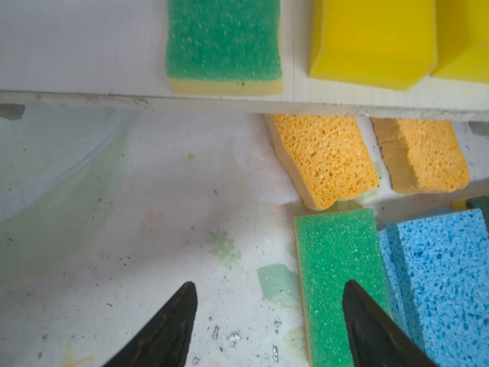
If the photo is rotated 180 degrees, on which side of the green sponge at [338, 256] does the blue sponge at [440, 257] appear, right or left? left
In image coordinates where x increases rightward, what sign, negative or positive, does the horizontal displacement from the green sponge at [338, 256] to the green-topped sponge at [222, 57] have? negative
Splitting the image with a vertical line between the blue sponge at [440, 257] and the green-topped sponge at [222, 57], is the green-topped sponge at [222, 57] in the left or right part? left
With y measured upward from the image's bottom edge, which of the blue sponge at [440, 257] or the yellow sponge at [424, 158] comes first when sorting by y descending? the yellow sponge
